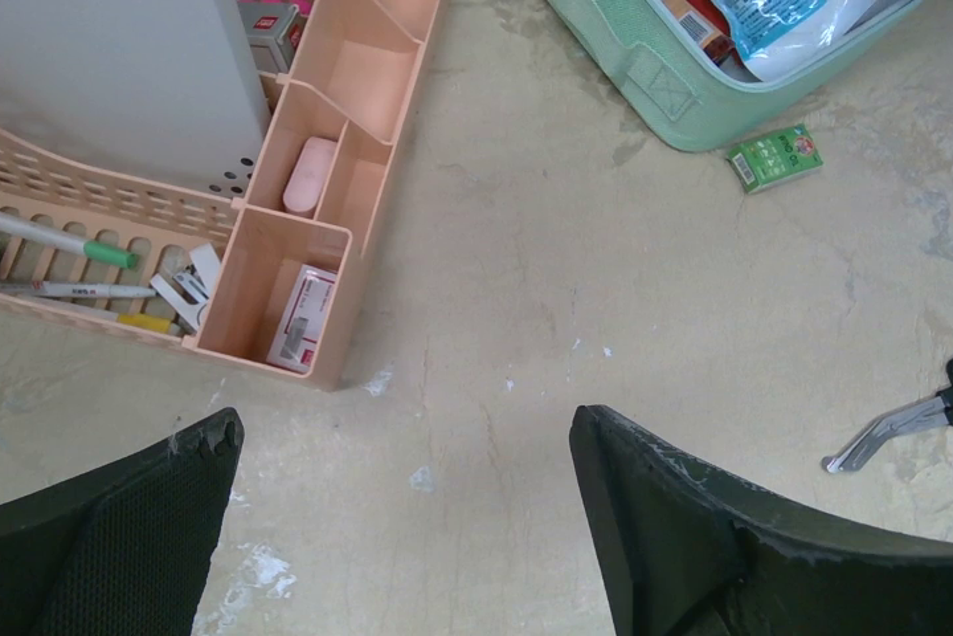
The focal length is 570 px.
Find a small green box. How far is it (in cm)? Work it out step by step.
Position in the image: (774, 158)
Edge pixels: (736, 171), (814, 144)
Apparent span = sqrt((814 - 736)^2 + (171 - 144)^2) = 83 px
Real span ≈ 5.8 cm
Distance = focal length * real span / apparent span = 570 * 5.8 / 83 = 39.8 cm
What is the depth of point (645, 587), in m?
0.112
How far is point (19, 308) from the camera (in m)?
0.328
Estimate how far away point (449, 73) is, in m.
0.429
